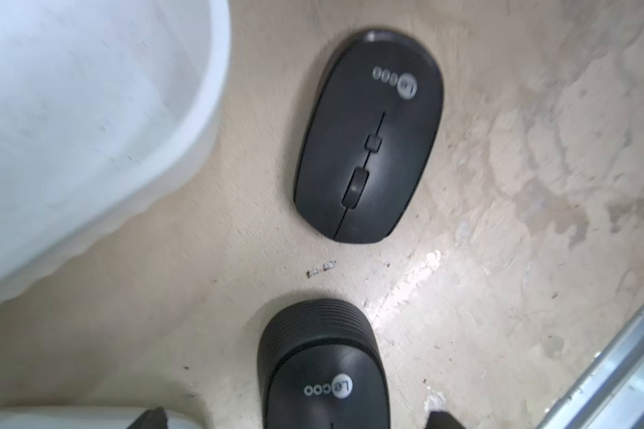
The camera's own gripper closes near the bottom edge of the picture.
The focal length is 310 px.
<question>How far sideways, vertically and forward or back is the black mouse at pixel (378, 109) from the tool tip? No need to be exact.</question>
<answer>right 0.03 m; up 0.08 m; forward 0.07 m</answer>
